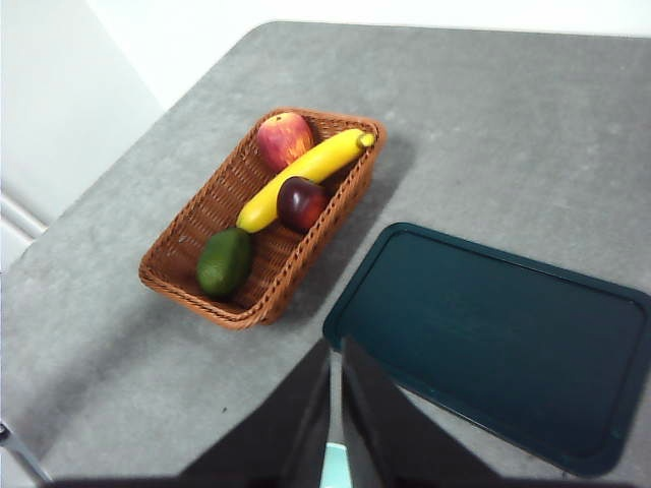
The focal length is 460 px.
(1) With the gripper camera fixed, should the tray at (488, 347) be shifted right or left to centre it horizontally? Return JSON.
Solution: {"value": "left"}
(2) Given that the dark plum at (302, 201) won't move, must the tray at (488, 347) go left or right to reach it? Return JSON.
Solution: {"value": "left"}
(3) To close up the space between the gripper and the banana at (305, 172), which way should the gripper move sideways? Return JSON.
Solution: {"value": "left"}
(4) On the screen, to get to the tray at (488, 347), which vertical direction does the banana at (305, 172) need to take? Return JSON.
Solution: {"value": "down"}
